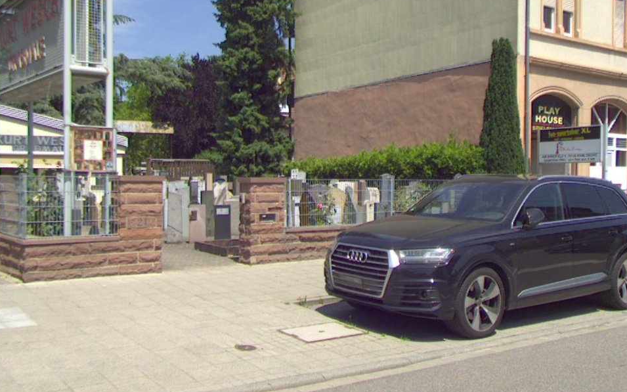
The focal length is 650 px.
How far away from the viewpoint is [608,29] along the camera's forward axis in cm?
2265

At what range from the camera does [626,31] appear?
77.3ft

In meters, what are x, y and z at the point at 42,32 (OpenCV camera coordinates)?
(-4.35, -2.52, 10.25)

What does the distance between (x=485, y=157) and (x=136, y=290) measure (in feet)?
44.5

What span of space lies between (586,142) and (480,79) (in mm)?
4046

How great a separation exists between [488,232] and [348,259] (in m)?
1.53

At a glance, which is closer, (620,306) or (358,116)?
(620,306)

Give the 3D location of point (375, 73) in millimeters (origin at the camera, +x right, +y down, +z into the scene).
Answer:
(2384, -4577, 25449)

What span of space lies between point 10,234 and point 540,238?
7171 mm

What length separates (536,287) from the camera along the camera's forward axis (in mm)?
7410

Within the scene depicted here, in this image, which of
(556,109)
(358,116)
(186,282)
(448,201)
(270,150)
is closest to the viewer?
(448,201)

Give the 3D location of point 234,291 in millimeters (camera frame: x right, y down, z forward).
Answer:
(-1050, 1215, 8569)

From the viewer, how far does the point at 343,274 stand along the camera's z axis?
7321mm

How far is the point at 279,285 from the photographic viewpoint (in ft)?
30.0

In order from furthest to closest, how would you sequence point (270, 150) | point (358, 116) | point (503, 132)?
point (270, 150) > point (358, 116) > point (503, 132)

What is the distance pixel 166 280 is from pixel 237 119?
20467 millimetres

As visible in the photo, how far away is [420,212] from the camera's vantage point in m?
8.31

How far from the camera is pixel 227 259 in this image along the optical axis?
37.3ft

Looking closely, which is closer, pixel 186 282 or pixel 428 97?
pixel 186 282

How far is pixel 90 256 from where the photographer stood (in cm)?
910

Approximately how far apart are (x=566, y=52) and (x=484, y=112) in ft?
10.8

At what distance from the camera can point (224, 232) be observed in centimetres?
1409

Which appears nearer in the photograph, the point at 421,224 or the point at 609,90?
the point at 421,224
